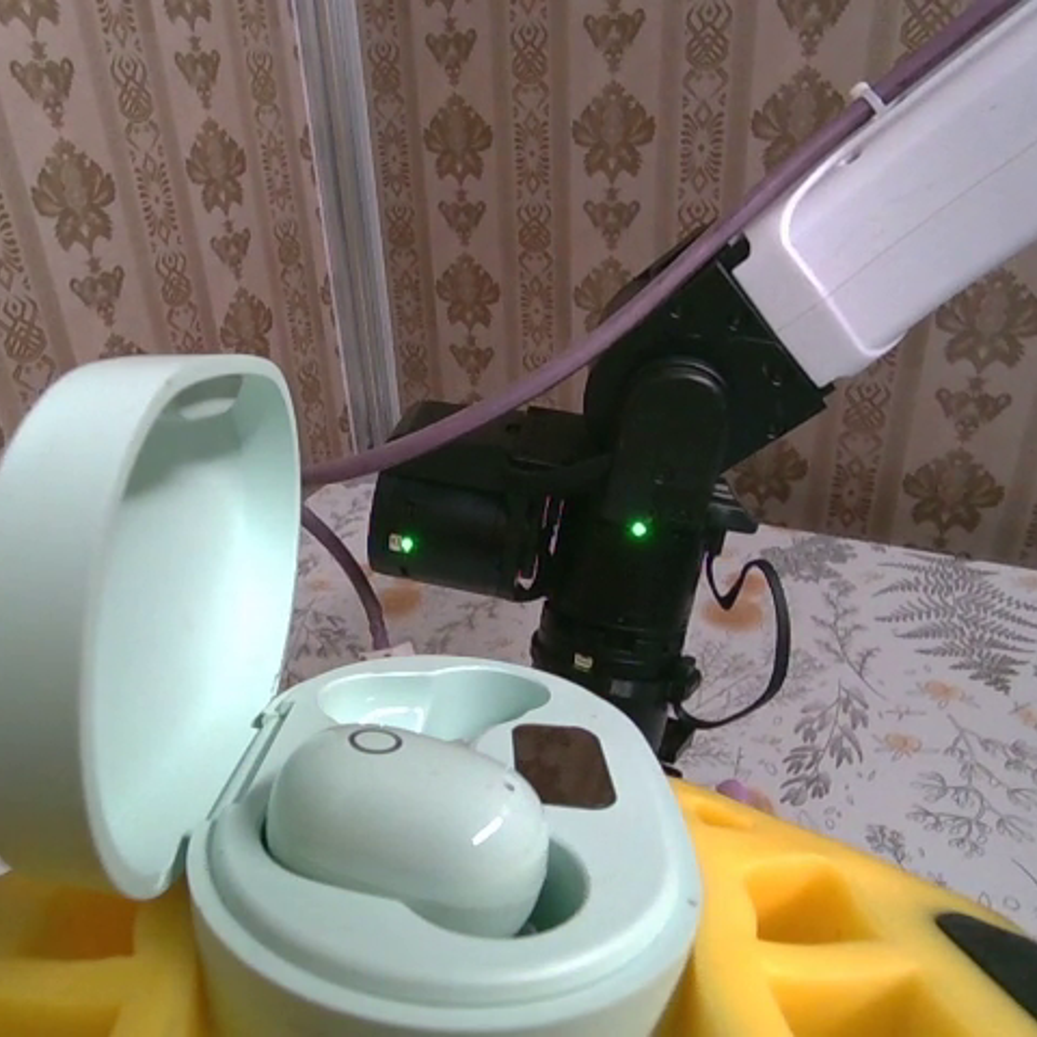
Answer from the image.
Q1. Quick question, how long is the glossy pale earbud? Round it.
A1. 2 centimeters

